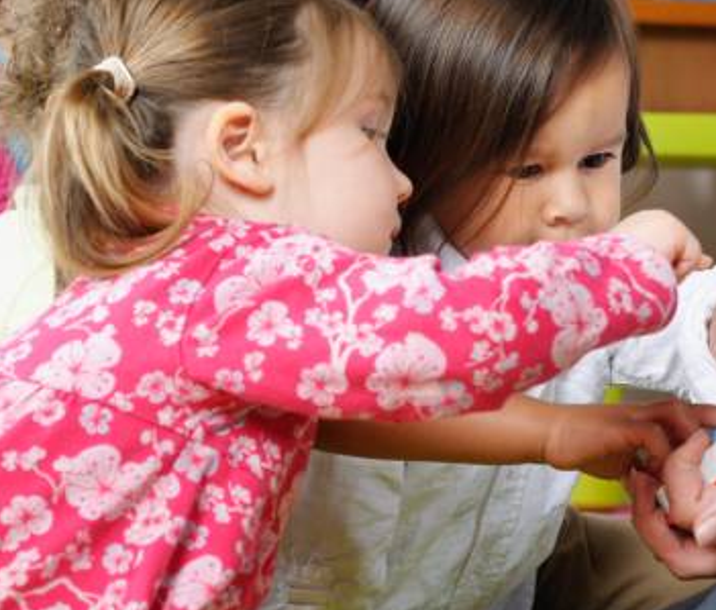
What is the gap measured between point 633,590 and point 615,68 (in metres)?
0.46

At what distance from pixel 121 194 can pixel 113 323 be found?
83mm

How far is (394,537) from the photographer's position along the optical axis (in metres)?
1.21

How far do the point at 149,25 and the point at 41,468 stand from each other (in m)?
0.27

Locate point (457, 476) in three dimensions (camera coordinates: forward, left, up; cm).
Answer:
(122, -7, -12)

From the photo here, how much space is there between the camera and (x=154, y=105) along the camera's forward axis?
3.17 ft

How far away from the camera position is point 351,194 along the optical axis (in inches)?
38.3

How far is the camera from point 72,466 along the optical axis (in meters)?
0.87

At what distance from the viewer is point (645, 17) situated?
9.56 feet

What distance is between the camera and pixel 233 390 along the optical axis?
87 centimetres

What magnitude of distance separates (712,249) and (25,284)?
2.46 m

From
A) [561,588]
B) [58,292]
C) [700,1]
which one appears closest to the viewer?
[58,292]

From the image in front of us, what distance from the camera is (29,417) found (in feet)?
2.88

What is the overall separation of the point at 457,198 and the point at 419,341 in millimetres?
394

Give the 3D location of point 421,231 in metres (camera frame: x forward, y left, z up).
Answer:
(1.24, -0.05, 0.05)

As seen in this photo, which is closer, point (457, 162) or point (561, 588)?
point (457, 162)

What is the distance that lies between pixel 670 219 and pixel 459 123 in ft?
0.68

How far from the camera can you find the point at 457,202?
122 cm

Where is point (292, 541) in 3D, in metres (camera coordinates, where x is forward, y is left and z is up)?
(1.14, 0.04, -0.16)

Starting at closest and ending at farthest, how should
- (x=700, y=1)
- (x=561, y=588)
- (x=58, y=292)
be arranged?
(x=58, y=292)
(x=561, y=588)
(x=700, y=1)

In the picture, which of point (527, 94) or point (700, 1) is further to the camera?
point (700, 1)

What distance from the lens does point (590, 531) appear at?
4.85ft
